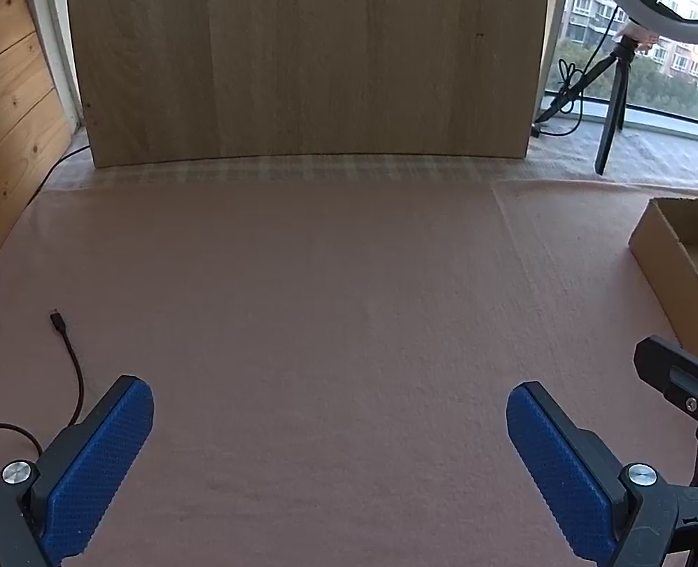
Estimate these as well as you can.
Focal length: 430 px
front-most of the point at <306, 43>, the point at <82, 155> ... the point at <306, 43>
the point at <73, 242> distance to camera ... 38.1 centimeters
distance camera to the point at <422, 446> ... 27.3 centimeters
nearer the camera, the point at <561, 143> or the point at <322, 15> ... the point at <322, 15>
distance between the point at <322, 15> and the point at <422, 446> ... 41.2 centimeters
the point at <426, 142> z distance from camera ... 48.8 centimeters
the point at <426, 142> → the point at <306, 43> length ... 18.3 centimeters
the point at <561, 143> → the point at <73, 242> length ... 63.5 centimeters
